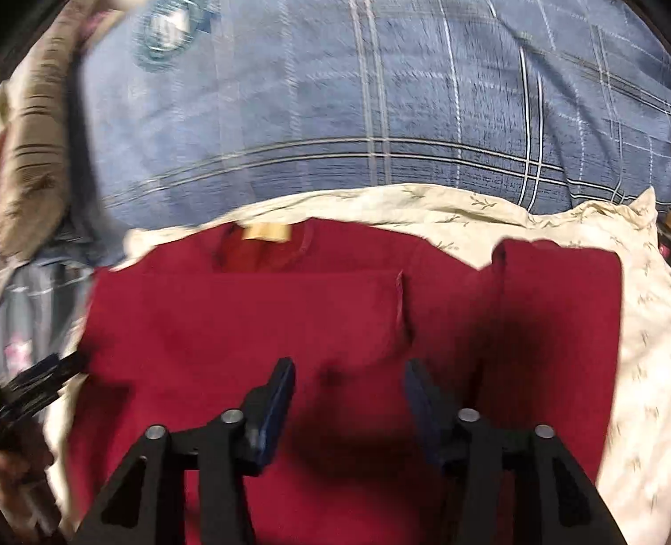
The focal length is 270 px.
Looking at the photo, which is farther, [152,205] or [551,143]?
[152,205]

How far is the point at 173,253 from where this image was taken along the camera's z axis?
0.283m

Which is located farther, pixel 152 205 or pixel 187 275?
pixel 152 205

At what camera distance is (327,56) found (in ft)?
0.678

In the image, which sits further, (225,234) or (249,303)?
(225,234)

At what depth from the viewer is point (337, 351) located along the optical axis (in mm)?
158

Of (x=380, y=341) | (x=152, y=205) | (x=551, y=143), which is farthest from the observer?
(x=152, y=205)

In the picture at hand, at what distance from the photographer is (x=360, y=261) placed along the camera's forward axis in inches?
8.45

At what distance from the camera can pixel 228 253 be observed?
27.1 cm

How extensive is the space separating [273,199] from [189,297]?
14.2cm

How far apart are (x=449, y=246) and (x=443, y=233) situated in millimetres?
18

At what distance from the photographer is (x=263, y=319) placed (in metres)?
0.186

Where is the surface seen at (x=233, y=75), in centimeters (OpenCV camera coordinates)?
(-11.4, -22.0, 23.0)

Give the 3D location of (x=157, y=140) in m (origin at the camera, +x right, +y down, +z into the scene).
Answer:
(-0.240, -0.182, 0.277)

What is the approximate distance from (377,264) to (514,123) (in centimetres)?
19.3

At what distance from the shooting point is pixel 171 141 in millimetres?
276

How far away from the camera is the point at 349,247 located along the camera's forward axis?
23.2 centimetres

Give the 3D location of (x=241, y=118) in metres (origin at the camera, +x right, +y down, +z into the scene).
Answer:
(-0.105, -0.171, 0.254)

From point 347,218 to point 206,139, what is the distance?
19.6 centimetres

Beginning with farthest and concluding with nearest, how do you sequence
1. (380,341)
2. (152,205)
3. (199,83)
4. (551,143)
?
1. (152,205)
2. (199,83)
3. (551,143)
4. (380,341)

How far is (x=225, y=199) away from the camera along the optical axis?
30.4cm

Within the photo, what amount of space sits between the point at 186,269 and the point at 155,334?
0.085m

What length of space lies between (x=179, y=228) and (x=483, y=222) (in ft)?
1.261
